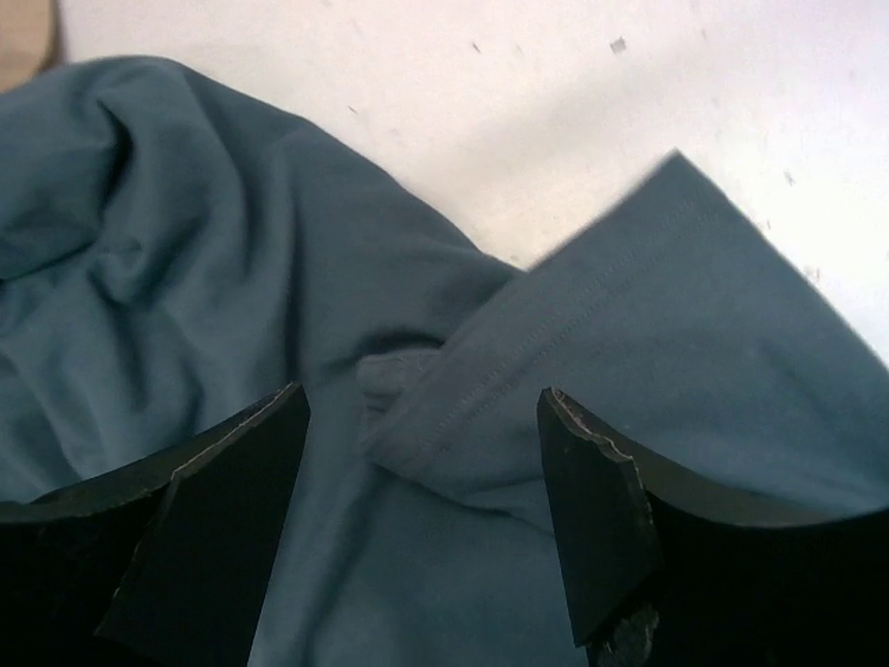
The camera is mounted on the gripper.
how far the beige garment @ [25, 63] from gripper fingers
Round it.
25 centimetres
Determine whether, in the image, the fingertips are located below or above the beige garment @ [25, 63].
below
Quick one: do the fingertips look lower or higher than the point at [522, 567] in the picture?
higher
